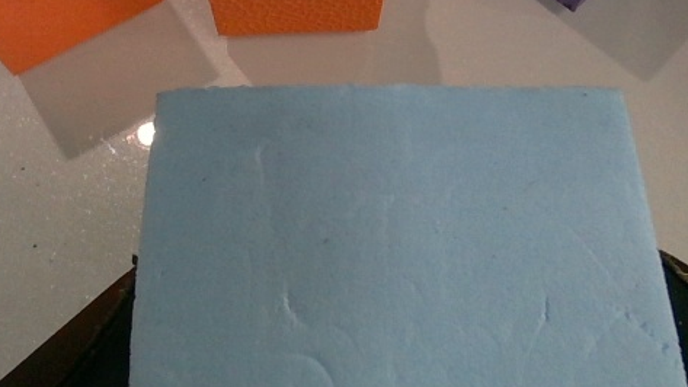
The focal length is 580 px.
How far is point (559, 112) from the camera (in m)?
0.075
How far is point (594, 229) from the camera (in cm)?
6.9
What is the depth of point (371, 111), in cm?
7.4
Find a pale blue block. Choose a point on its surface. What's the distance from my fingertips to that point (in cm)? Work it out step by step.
Where the fingertips would meet: at (380, 257), depth ≈ 10.2 cm
Pale blue block: at (403, 287), depth ≈ 6.6 cm
Forward = object depth - fingertip depth = 6.6 - 10.2 = -3.6 cm
Right of the fingertips ≈ -0.1 cm
Down from the fingertips ≈ -0.4 cm
Distance = √(forward² + right² + down²) = √((-3.6)² + (-0.1)² + (-0.4)²) = 3.6 cm
